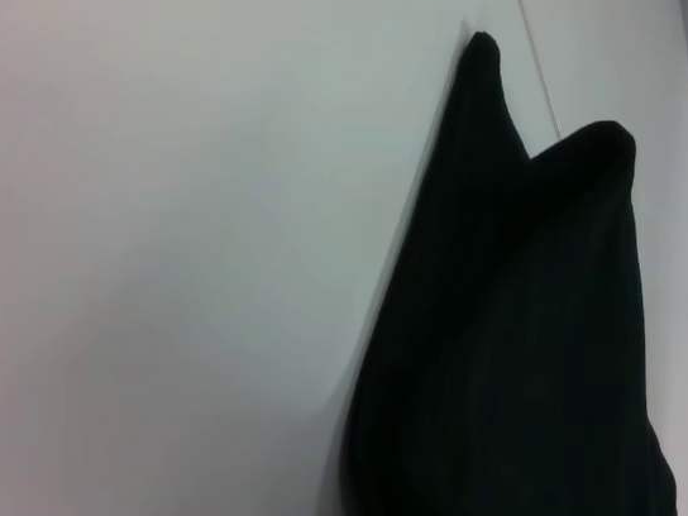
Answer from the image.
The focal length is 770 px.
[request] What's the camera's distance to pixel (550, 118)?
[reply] It's roughly 0.370m from the lens.
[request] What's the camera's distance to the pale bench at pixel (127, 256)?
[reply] It's roughly 0.128m from the lens.
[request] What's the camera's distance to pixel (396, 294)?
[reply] It's roughly 0.211m from the lens.
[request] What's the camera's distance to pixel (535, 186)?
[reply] It's roughly 0.269m from the lens.
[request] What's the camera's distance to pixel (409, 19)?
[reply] It's roughly 0.235m from the lens.
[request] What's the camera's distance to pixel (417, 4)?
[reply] It's roughly 0.242m from the lens.
